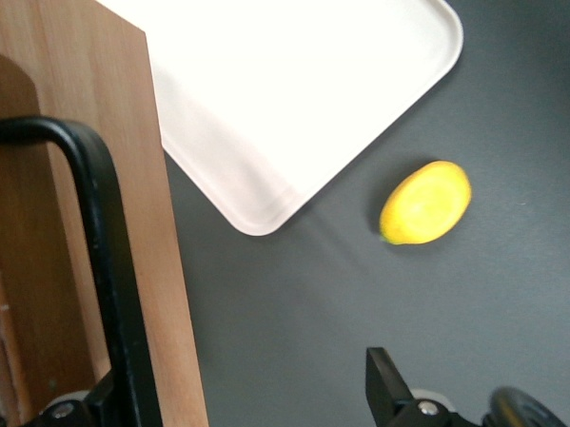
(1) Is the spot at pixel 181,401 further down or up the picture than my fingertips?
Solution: In the picture, the spot at pixel 181,401 appears further down.
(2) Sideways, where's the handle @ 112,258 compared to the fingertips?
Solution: Probably 39 millimeters to the left.
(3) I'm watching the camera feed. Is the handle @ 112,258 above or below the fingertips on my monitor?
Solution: In the photo, the handle @ 112,258 is above the fingertips.
